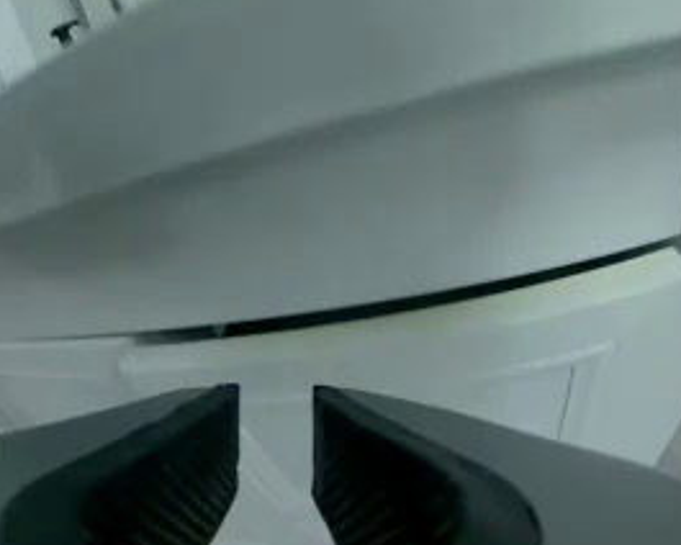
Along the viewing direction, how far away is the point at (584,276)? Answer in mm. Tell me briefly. About 160 mm from the camera.
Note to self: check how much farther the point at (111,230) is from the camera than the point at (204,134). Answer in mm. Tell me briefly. About 64 mm.
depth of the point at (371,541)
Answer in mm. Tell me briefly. It's 97 mm away.
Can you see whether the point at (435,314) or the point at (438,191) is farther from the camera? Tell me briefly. That's the point at (435,314).
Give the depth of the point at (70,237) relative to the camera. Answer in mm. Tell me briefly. About 161 mm from the camera.
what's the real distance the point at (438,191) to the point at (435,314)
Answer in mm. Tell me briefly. It comes to 58 mm.
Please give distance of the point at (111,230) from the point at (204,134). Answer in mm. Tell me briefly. It comes to 95 mm.
